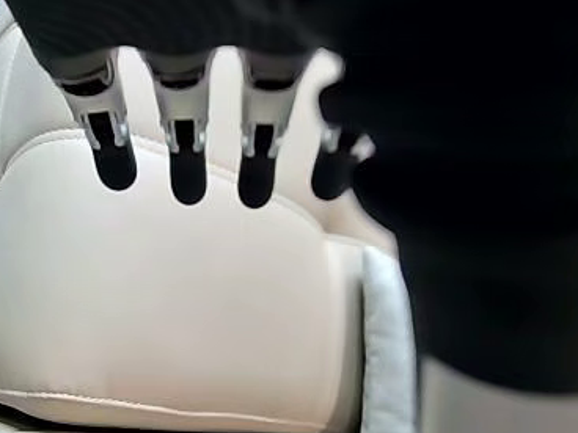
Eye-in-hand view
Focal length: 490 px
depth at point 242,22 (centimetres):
8.1
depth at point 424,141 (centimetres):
5.6
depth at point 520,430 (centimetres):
6.2
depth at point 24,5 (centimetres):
8.2
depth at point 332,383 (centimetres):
44.0
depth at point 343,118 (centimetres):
6.4
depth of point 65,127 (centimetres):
33.7
